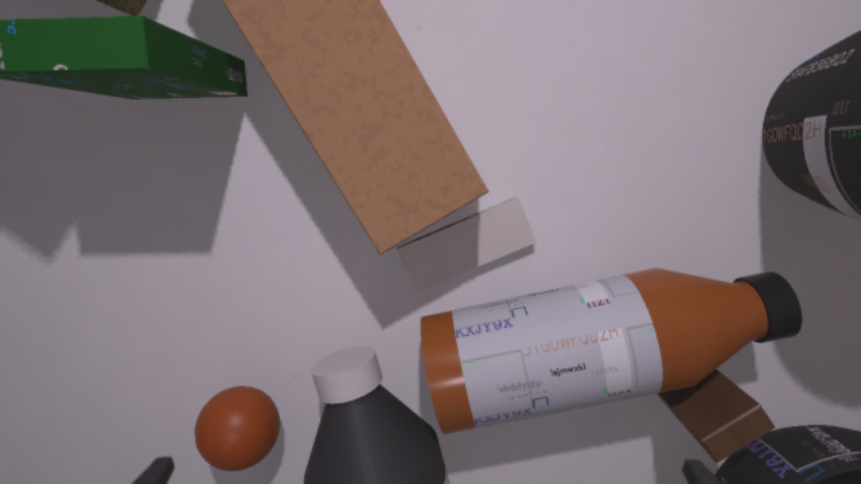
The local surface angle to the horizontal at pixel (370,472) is 33 deg.
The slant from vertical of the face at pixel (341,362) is 0 deg.
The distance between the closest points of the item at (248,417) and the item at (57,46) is 14.1 centimeters.
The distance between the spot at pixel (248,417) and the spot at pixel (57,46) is 16.7 centimeters.
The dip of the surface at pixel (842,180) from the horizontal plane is 84 deg.
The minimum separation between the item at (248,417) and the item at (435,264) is 9.1 centimeters.
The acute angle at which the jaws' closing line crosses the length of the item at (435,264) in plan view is 24 deg.
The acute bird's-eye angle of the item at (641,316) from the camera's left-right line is 13 deg.
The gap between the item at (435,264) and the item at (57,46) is 10.1 centimeters.
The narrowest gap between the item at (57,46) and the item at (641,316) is 13.1 centimeters.
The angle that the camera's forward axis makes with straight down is 11 deg.
